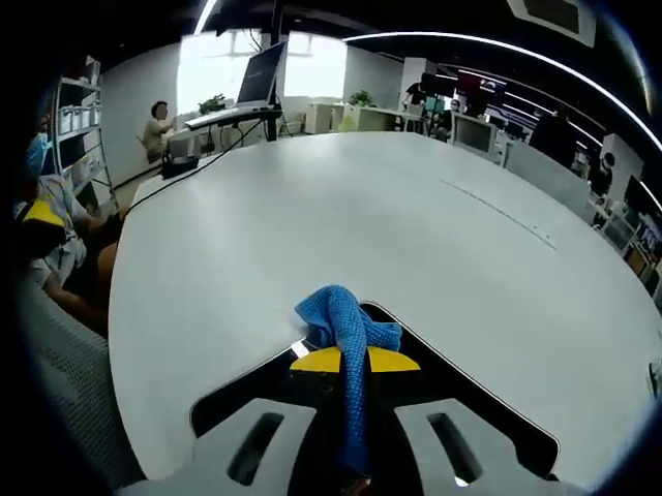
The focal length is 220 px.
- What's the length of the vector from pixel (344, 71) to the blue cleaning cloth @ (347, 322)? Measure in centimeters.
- 600.0 centimeters
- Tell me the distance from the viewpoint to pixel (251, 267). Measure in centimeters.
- 18.1 centimeters
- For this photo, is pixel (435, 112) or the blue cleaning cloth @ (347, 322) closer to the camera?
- The blue cleaning cloth @ (347, 322)
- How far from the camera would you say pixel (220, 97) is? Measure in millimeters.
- 2020 millimeters
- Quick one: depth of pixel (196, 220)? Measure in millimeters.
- 232 millimeters
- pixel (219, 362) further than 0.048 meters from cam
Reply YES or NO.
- YES
